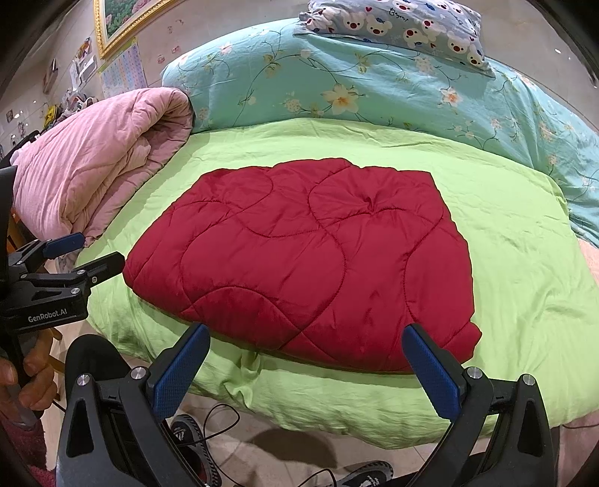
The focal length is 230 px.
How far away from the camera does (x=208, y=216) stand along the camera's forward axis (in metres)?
0.31

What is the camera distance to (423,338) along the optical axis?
9.5 centimetres

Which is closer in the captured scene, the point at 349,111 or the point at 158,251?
the point at 158,251

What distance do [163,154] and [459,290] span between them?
2.986ft

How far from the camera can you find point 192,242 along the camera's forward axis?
0.28 metres

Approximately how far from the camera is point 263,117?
64.8 cm

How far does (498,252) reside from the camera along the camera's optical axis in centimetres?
29.7

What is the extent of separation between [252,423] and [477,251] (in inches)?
26.11

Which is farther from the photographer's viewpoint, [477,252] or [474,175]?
[474,175]

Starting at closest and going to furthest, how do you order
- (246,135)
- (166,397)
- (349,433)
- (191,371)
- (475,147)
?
(166,397) → (191,371) → (349,433) → (475,147) → (246,135)

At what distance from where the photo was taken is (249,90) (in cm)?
57.2

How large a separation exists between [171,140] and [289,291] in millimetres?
814

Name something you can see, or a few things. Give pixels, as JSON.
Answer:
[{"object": "cable", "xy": [210, 430]}, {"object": "green sheet", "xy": [524, 262]}]

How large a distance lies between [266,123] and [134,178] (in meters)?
0.48

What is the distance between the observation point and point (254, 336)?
9.19 inches

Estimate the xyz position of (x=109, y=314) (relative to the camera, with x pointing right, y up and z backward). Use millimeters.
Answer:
(-387, -117, -328)

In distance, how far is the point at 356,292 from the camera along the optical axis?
0.21m

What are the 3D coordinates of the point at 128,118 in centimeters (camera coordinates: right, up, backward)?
(-55.9, 43.7, -47.2)
